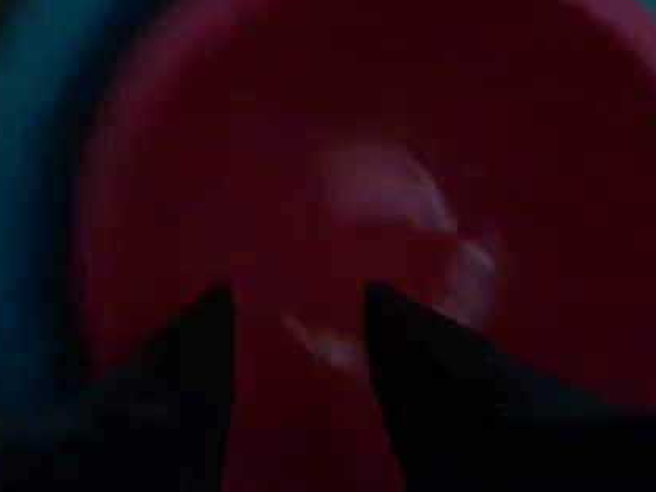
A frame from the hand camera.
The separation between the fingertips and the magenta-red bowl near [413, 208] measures 0.062 metres.
